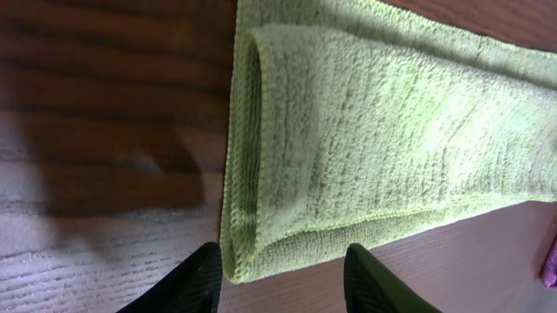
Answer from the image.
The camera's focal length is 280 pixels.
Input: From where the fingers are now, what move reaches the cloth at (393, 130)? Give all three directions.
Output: right by 5.4 cm, up by 2.5 cm, forward by 5.4 cm
